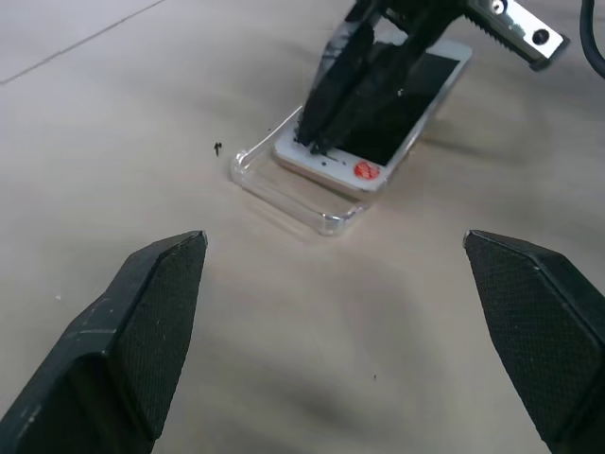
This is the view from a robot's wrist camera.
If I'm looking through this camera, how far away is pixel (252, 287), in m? About 0.135 metres from the camera.
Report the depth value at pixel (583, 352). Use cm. Close to 5.9 centimetres.
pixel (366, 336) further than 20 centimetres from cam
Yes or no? no
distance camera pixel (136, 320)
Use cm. I'd say 6.2 centimetres.
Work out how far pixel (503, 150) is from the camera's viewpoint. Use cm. I'd estimate 18.1 centimetres.
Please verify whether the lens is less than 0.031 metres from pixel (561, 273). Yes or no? no
